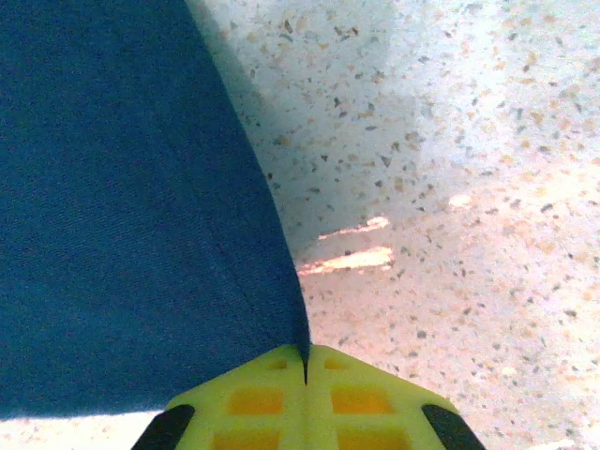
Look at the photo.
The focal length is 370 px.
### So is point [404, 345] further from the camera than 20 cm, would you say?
Nope.

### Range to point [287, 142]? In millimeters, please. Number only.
104

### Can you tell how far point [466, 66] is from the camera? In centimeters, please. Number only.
9.2

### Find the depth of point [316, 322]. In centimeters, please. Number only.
13.4

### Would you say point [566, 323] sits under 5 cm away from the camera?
Nope.

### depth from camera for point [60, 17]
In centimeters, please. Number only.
9.2

